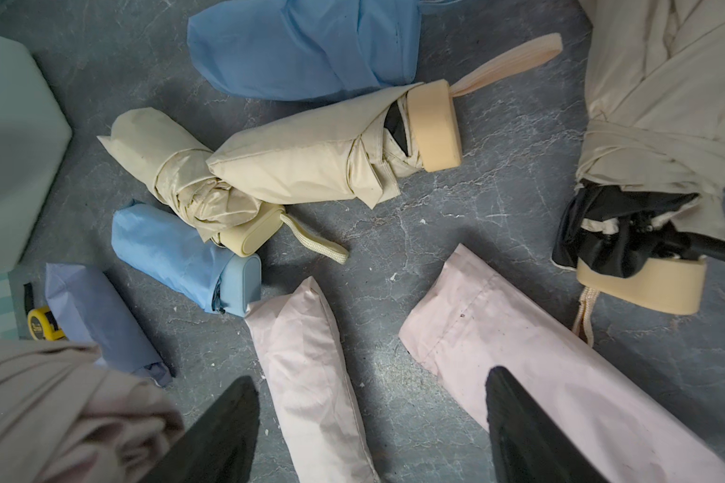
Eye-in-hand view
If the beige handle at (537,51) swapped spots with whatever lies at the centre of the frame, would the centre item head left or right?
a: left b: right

b

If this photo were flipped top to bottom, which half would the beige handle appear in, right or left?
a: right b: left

a

